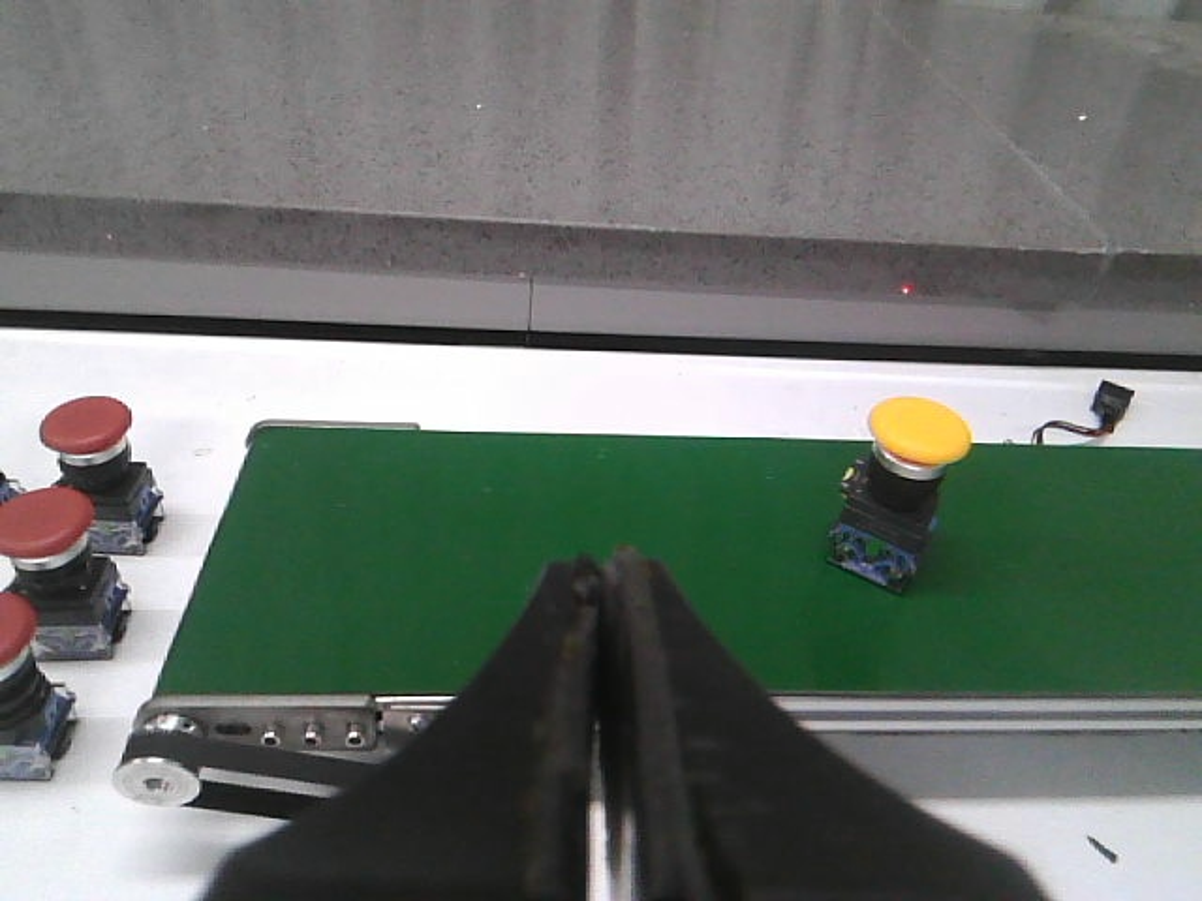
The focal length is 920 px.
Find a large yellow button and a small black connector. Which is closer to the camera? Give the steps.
Large yellow button: pixel (921, 430), depth ≈ 36.3 cm
Small black connector: pixel (1112, 398), depth ≈ 61.1 cm
Compare the depths: 36.3 < 61.1
Closer: large yellow button
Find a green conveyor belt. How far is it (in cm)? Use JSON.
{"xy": [372, 562], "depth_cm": 37.8}
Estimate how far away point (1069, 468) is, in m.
0.457
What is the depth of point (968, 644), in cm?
36.4
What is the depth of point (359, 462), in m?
0.424
